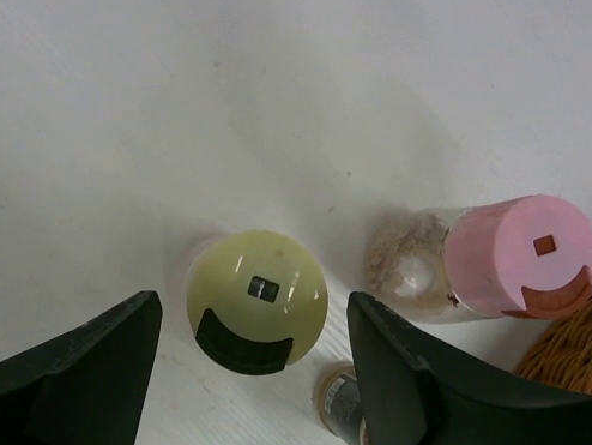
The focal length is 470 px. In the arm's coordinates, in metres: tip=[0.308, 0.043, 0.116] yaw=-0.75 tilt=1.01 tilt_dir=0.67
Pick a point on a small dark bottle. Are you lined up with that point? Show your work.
Small dark bottle: pixel (338, 397)
Spot straight below the gripper: (251, 303)
Gap right in the image ≈ 0.060 m
Gap up in the image ≈ -0.048 m
Image right, in the arm's axes = (cos(yaw), sin(yaw)) = (cos(-0.75), sin(-0.75)) = (0.732, -0.682)
Image up, in the arm's axes = (-sin(yaw), cos(yaw)) = (0.682, 0.732)
Move = gap right × image right + gap up × image up = 0.060 × (0.732, -0.682) + (-0.048) × (0.682, 0.732) = (0.011, -0.076) m
Target = tip + move = (0.308, 0.043) + (0.011, -0.076) = (0.319, -0.033) m
Distance to move = √(0.011² + (-0.076)²) = 0.077 m
Lined up (within 0.02 m)? 0.077 ≥ 0.02, so no
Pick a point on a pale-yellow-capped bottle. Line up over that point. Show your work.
Pale-yellow-capped bottle: pixel (258, 300)
Spot straight below the gripper: (251, 303)
Gap right in the image ≈ 0.002 m
Gap up in the image ≈ 0.001 m
Image right, in the arm's axes = (cos(yaw), sin(yaw)) = (cos(-0.75), sin(-0.75)) = (0.732, -0.682)
Image up, in the arm's axes = (-sin(yaw), cos(yaw)) = (0.682, 0.732)
Move = gap right × image right + gap up × image up = 0.002 × (0.732, -0.682) + 0.001 × (0.682, 0.732) = (0.002, -0.001) m
Target = tip + move = (0.308, 0.043) + (0.002, -0.001) = (0.310, 0.042) m
Distance to move = √(0.002² + (-0.001)²) = 0.002 m
Already lined up (within 0.02 m)? 0.002 < 0.02, so yes
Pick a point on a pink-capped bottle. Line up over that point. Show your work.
Pink-capped bottle: pixel (521, 256)
Spot straight below the gripper: (251, 303)
Gap right in the image ≈ 0.100 m
Gap up in the image ≈ 0.016 m
Image right, in the arm's axes = (cos(yaw), sin(yaw)) = (cos(-0.75), sin(-0.75)) = (0.732, -0.682)
Image up, in the arm's axes = (-sin(yaw), cos(yaw)) = (0.682, 0.732)
Move = gap right × image right + gap up × image up = 0.100 × (0.732, -0.682) + 0.016 × (0.682, 0.732) = (0.084, -0.056) m
Target = tip + move = (0.308, 0.043) + (0.084, -0.056) = (0.392, -0.013) m
Distance to move = √(0.084² + (-0.056)²) = 0.101 m
Already lined up (within 0.02 m)? 0.101 ≥ 0.02, so no
